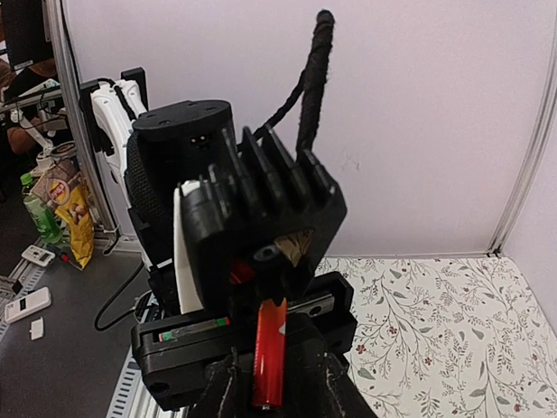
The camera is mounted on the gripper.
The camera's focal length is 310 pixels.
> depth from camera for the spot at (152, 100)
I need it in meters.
Around 0.541 m.
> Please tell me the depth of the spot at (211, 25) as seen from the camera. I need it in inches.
Roughly 18.2 in.
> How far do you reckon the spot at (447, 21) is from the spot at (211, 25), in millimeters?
approx 426 mm
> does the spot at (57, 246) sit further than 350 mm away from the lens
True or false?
True.
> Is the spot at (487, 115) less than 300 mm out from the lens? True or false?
False.
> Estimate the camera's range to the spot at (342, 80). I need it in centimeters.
Roughly 51.7 cm.
